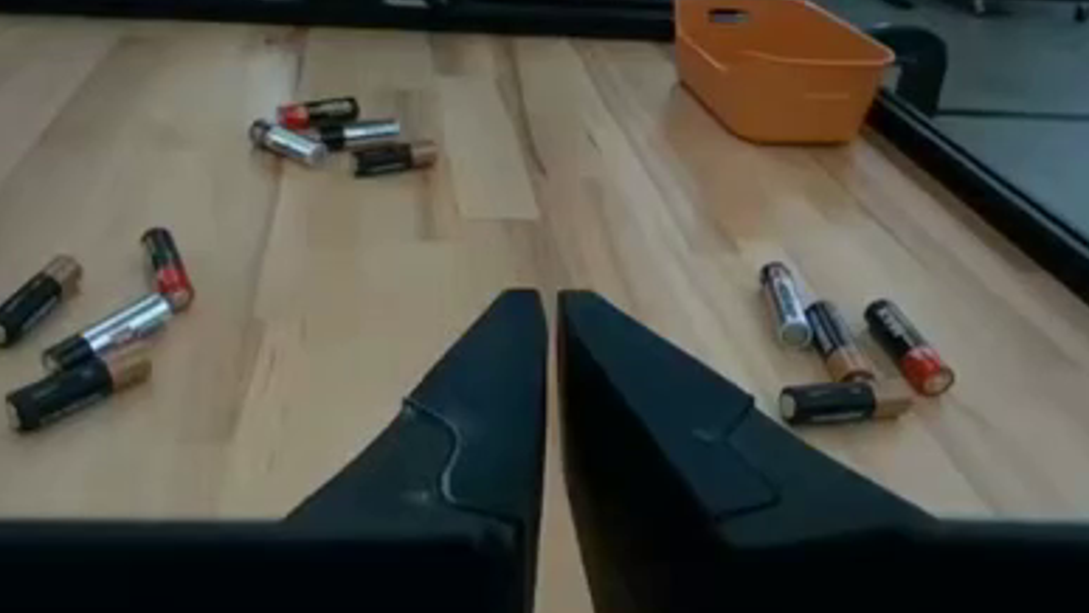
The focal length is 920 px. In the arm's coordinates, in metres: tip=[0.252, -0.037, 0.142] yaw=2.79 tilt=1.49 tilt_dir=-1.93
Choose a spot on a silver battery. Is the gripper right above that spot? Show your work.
Silver battery: pixel (778, 282)
Where the gripper would land: below the picture
Offset right in the picture ≈ 0.145 m
Offset up in the picture ≈ 0.256 m
Picture right, in the arm's axes = (cos(yaw), sin(yaw)) = (cos(2.79), sin(2.79)) = (-0.939, 0.344)
Picture up, in the arm's axes = (-sin(yaw), cos(yaw)) = (-0.344, -0.939)
Move = offset right × picture right + offset up × picture up = 0.145 × (-0.939, 0.344) + 0.256 × (-0.344, -0.939) = (-0.224, -0.191) m
New position = tip + move = (0.252, -0.037) + (-0.224, -0.191) = (0.028, -0.228) m
Distance to move = √((-0.224)² + (-0.191)²) = 0.294 m
Lined up (within 0.02 m)? 0.294 ≥ 0.02, so no
